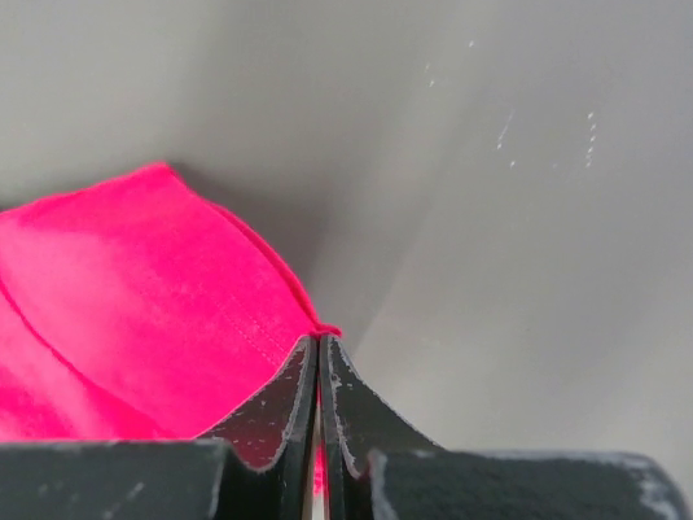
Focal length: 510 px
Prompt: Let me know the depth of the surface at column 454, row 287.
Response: 0.293 m

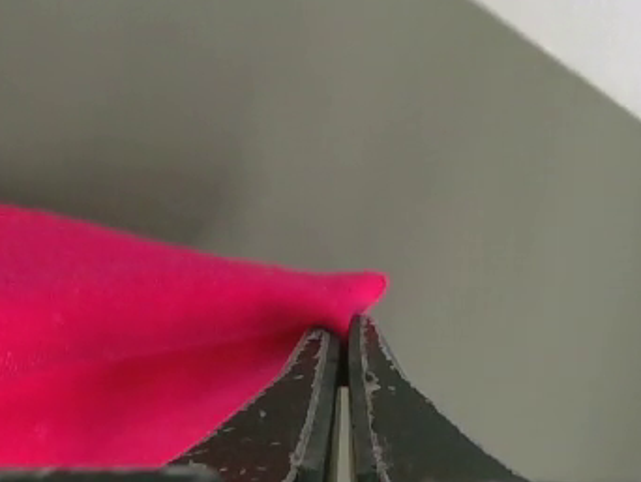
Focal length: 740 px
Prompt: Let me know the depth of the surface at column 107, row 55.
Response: 0.202 m

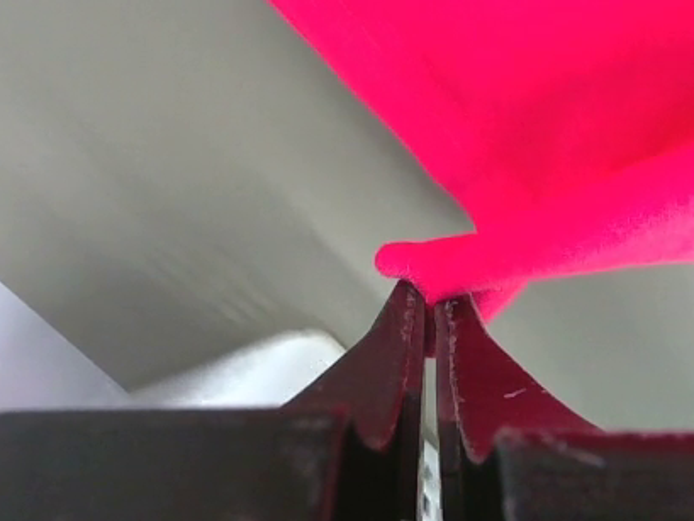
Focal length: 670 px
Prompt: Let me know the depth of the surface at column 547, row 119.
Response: 0.150 m

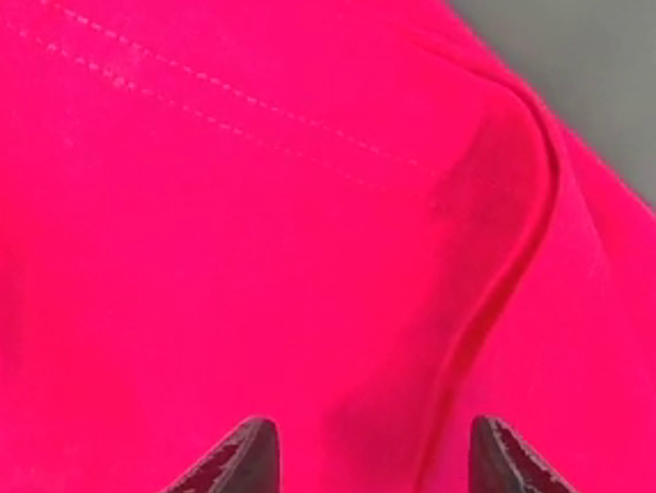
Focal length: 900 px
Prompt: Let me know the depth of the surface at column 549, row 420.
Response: 0.171 m

